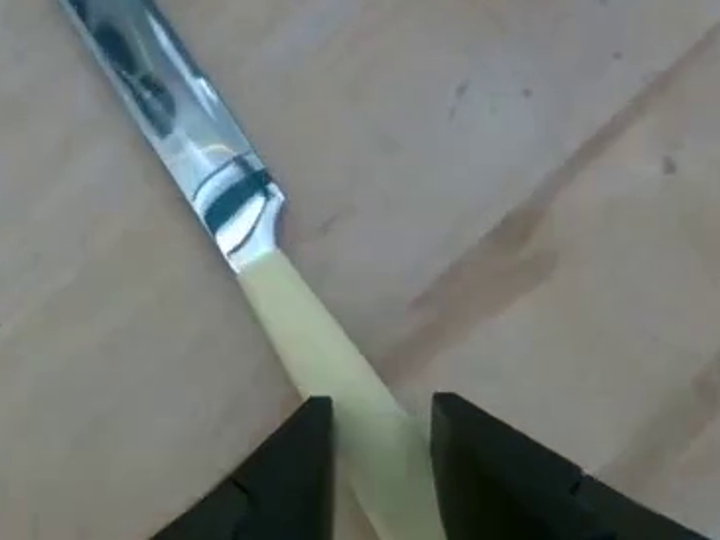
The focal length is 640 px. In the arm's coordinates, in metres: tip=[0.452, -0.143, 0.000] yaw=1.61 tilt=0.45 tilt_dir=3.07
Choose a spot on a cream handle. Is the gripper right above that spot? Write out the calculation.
Cream handle: at (310, 330)
Where the gripper would land: (375, 417)
Error right in the image ~ -0.011 m
Error up in the image ~ 0.014 m
Image right, in the arm's axes = (cos(yaw), sin(yaw)) = (cos(1.61), sin(1.61)) = (-0.039, 0.999)
Image up, in the arm's axes = (-sin(yaw), cos(yaw)) = (-0.999, -0.039)
Move = error right * image right + error up * image up = -0.011 * (-0.039, 0.999) + 0.014 * (-0.999, -0.039) = (-0.014, -0.012) m
Goal = tip + move = (0.452, -0.143) + (-0.014, -0.012) = (0.438, -0.155) m
Distance to move = sqrt((-0.014)**2 + (-0.012)**2) = 0.018 m
Lined up (within 0.02 m)? 0.018 < 0.02, so yes
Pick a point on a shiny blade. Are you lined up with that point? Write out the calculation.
Shiny blade: at (144, 64)
Where the gripper would land: (375, 417)
Error right in the image ~ -0.042 m
Error up in the image ~ 0.064 m
Image right, in the arm's axes = (cos(yaw), sin(yaw)) = (cos(1.61), sin(1.61)) = (-0.039, 0.999)
Image up, in the arm's axes = (-sin(yaw), cos(yaw)) = (-0.999, -0.039)
Move = error right * image right + error up * image up = -0.042 * (-0.039, 0.999) + 0.064 * (-0.999, -0.039) = (-0.062, -0.044) m
Goal = tip + move = (0.452, -0.143) + (-0.062, -0.044) = (0.390, -0.187) m
Distance to move = sqrt((-0.062)**2 + (-0.044)**2) = 0.076 m
Lined up (within 0.02 m)? 0.076 >= 0.02, so no
